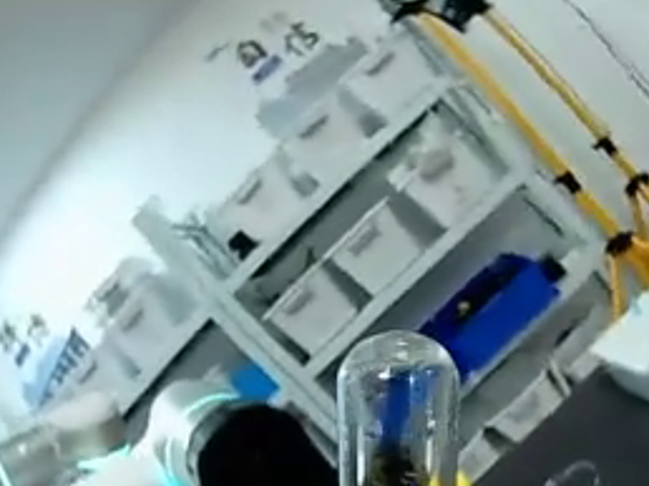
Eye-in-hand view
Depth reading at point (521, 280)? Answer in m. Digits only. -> 1.70
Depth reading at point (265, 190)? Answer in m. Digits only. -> 1.96
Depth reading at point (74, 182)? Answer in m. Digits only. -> 2.56
